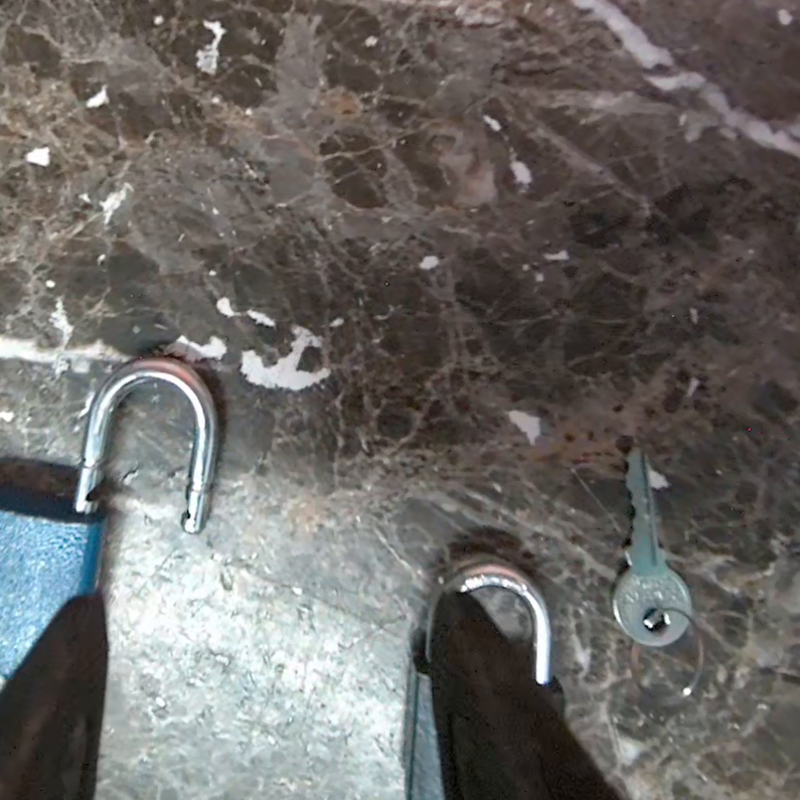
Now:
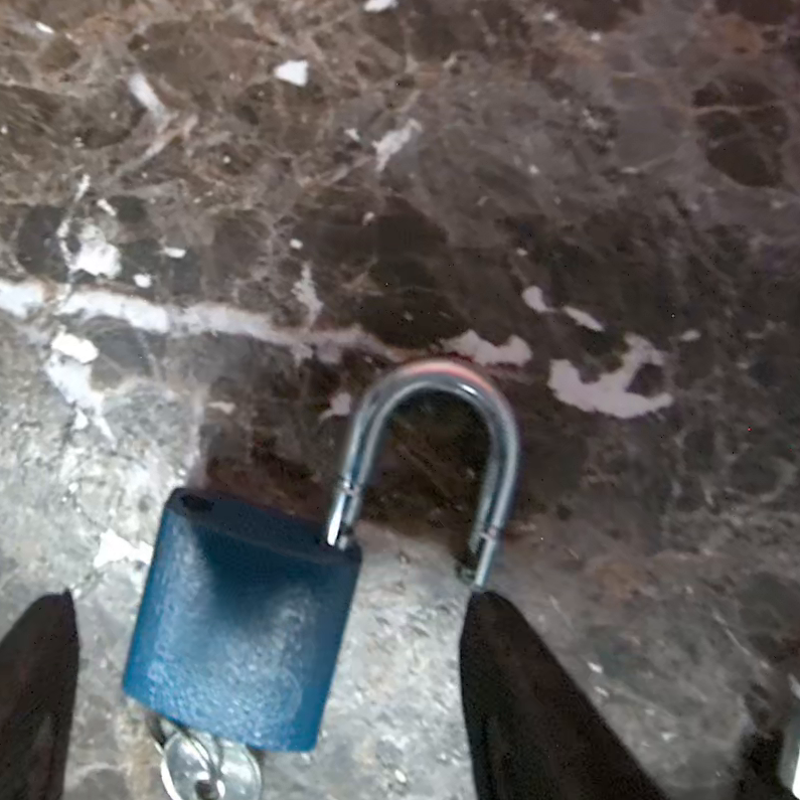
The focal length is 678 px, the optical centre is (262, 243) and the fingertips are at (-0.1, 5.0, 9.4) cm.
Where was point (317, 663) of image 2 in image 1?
[67, 603]
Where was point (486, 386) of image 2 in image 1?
[185, 375]
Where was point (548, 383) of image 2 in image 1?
[241, 370]
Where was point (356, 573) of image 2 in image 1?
[107, 533]
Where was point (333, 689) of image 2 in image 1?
[104, 636]
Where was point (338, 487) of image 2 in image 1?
[83, 466]
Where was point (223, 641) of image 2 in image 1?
out of view
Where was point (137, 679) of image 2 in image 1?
out of view
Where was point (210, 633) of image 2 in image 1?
out of view
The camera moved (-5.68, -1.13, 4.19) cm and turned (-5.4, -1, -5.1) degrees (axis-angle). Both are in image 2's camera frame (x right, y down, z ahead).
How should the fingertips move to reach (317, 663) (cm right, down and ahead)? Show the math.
In image 1: (67, 603)
Lens distortion: small
With the camera's turn undone = (67, 603) rotated by (5.4, 1, 5.1) degrees = (61, 506)
Disparity in x = 61 - 317 = -256 px
Pixels from centre = 61 - 262 = -201 px
Depth = (focal length * move right - pixels from centre * move ahead) / disparity = (678 * (-5.68) - (-201) * 4.19) / (-256) = (-3851.04 - (-842.19)) / (-256) = -3008.85 / (-256) = 11.8 cm
Right of the camera: about 1.0 cm
Down from the camera: about 6.8 cm
From the fingertips = (right, down, depth) - fingertips = (1.0, 6.8, 11.8) - (-0.1, 5.0, 9.4) = (1.1, 1.8, 2.4) cm
Between the fingers? no
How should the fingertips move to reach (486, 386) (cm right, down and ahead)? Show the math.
In image 1: (185, 375)
Lens distortion: small
With the camera's turn undone = (185, 375) rotated by (5.4, 1, 5.1) degrees = (189, 303)
Disparity in x = 189 - 486 = -297 px
Pixels from centre = 189 - 262 = -73 px
Depth = (focal length * move right - pixels from centre * move ahead) / disparity = (678 * (-5.68) - (-73) * 4.19) / (-297) = (-3851.04 - (-305.87)) / (-297) = -3545.17 / (-297) = 11.9 cm
Right of the camera = (x - centre x) * depth / focal length = (486 - 262) * 11.9 / 678 = 3.9 cm
Down from the camera = (y - centre y) * depth / focal length = (386 - 243) * 11.9 / 678 = 2.5 cm
From the fingertips = (right, down, depth) - fingertips = (3.9, 2.5, 11.9) - (-0.1, 5.0, 9.4) = (4.0, -2.5, 2.5) cm
Between the fingers? no
